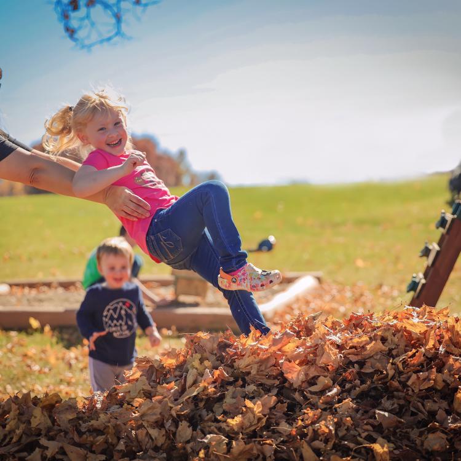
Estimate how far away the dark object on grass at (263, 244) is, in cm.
420.7
